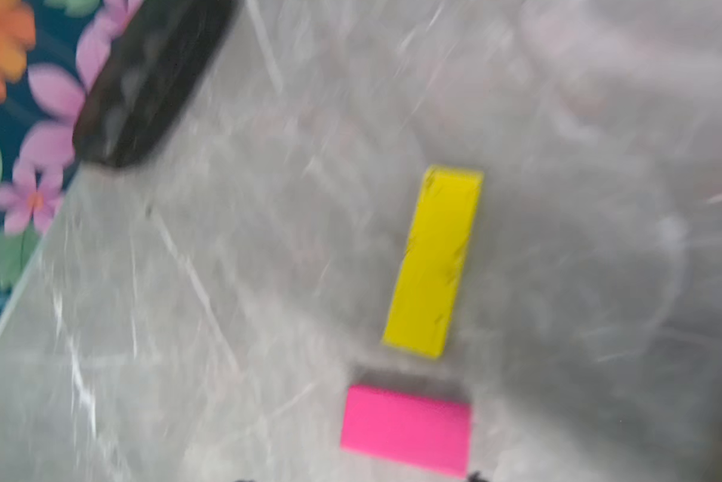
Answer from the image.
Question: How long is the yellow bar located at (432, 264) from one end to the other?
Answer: 8.8 centimeters

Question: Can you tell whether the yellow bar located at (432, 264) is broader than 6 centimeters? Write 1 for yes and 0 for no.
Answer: 0

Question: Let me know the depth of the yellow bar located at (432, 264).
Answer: 19.7 centimeters

